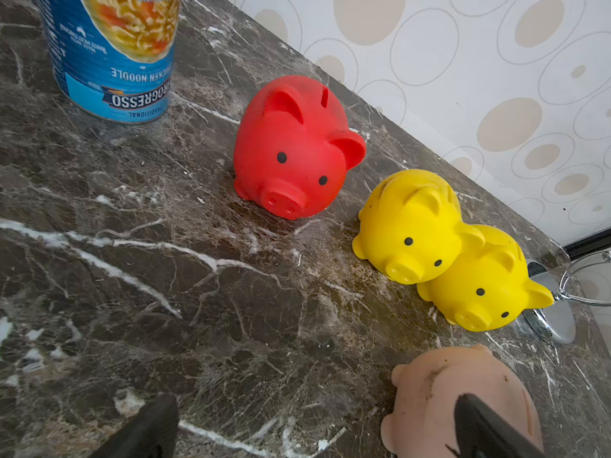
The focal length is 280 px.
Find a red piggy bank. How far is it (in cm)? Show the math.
Location: (298, 147)
Opposite edges: (244, 113), (342, 184)
Span in pixels = sqrt((342 - 244)**2 + (184 - 113)**2) = 121 px
Physical span ~ 9.4 cm
Distance from the camera = focal length * physical span / span in pixels = 280 * 9.4 / 121 = 21.8 cm
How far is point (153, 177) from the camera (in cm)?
23.7
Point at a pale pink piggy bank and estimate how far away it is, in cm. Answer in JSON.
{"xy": [447, 373], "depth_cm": 21.3}
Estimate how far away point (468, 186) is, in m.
0.563
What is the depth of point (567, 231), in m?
0.723
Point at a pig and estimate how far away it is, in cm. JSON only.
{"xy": [413, 235], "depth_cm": 25.5}
